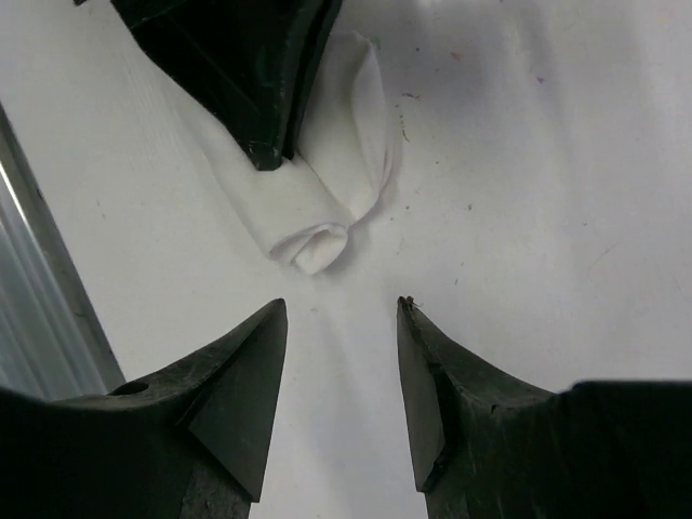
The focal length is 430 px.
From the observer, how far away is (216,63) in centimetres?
16.1

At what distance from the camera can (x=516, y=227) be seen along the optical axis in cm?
21.5

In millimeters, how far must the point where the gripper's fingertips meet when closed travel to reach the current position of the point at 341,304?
89

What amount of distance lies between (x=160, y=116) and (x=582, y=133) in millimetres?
218

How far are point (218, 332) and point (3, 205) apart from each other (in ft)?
0.503

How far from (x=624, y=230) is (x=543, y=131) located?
63 mm

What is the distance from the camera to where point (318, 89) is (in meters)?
0.209

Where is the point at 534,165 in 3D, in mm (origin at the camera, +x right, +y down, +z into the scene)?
(88, -45, 207)

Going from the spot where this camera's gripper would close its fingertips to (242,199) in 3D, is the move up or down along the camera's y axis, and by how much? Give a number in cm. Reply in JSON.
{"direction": "up", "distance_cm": 4.7}

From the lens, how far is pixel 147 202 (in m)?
0.244

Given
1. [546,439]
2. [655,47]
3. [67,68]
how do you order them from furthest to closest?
[67,68], [655,47], [546,439]

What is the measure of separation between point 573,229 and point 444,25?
0.117 meters

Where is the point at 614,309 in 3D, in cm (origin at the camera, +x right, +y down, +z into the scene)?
(13.3, 2.7, 21.5)

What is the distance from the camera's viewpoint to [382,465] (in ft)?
0.839

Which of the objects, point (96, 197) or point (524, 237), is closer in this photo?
point (524, 237)

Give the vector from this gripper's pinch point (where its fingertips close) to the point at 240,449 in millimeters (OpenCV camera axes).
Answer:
(-20, 24, -56)

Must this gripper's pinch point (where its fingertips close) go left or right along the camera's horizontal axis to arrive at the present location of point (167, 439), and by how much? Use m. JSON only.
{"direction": "left", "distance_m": 0.021}

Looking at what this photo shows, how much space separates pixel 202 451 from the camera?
0.233 feet

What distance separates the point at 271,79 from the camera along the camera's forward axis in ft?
0.528

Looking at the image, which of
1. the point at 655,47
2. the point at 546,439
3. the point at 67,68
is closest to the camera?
the point at 546,439

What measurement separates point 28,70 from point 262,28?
0.180 m

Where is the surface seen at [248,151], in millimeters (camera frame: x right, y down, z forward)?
(-50, -49, 198)

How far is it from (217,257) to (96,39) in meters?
0.135

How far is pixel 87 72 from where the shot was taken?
0.767 ft

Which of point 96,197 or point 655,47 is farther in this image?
point 96,197

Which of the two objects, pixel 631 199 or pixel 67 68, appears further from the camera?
pixel 67 68

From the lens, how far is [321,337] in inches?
9.62
